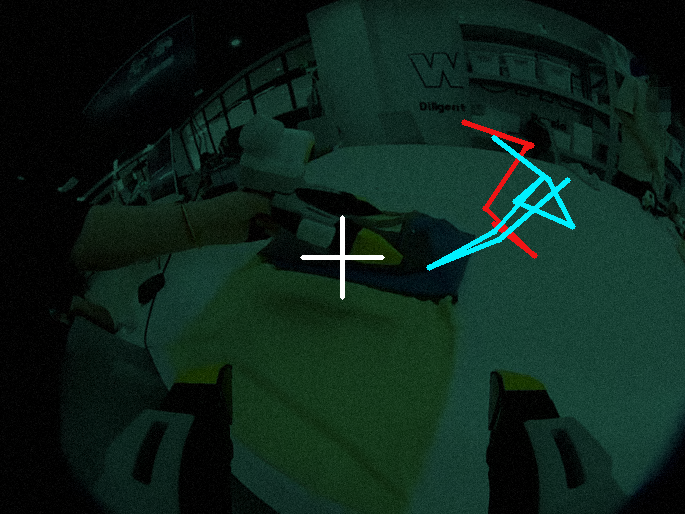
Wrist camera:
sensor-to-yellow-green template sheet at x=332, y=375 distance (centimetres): 20
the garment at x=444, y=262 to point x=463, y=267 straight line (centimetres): 3
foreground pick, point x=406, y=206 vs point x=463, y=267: point x=463, y=267
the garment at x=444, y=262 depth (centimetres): 29
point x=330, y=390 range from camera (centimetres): 19
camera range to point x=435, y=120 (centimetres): 204
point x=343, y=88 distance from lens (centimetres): 195
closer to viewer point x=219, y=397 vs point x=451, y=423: point x=219, y=397
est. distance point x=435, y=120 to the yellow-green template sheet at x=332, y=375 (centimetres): 272
